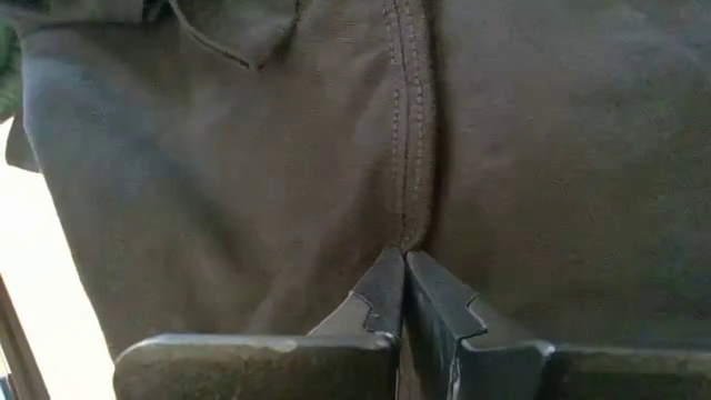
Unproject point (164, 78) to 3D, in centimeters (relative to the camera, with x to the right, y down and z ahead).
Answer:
(-9.1, -5.9, 16.8)

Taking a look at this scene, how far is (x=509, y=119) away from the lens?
10.0 cm

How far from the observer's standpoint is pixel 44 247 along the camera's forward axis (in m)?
0.300

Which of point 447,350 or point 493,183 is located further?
point 493,183

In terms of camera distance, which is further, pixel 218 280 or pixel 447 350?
pixel 218 280

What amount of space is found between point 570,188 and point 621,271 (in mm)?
24

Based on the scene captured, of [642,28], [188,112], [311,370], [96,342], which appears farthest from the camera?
[96,342]

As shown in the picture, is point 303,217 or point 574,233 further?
point 303,217

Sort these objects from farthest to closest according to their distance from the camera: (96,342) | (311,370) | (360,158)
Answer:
(96,342), (360,158), (311,370)

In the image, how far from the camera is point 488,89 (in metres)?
0.104

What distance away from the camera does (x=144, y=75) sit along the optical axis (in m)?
0.171

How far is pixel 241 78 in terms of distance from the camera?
0.481ft

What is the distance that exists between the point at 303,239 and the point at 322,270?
0.043 feet

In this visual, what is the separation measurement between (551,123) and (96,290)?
0.626ft

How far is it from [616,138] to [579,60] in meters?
0.022

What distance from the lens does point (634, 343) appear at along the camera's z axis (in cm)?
8.9

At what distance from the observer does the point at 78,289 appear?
0.274m

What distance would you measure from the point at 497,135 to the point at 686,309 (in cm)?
6.1

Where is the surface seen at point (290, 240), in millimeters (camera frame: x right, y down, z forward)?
(-25, 14, 134)

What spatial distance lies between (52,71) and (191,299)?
0.442 feet

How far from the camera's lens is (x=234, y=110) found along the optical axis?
0.147 meters

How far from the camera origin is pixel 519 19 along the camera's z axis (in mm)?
98

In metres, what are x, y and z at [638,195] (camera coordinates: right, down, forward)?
(0.068, -0.002, 0.087)
